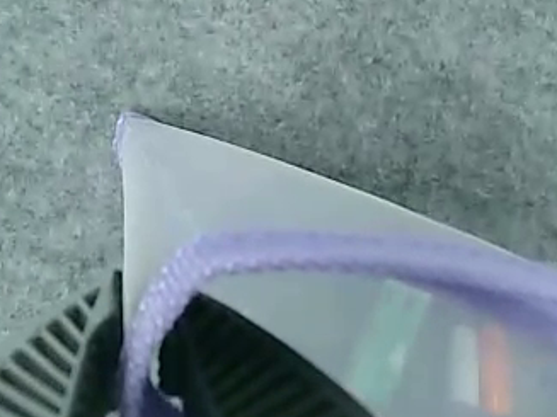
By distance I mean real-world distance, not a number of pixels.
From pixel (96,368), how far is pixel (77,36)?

0.212 m

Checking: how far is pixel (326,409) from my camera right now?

0.099 m

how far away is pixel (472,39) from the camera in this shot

0.341 m

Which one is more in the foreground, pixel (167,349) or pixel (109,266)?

Pixel (167,349)

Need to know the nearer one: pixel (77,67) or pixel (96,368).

Pixel (96,368)

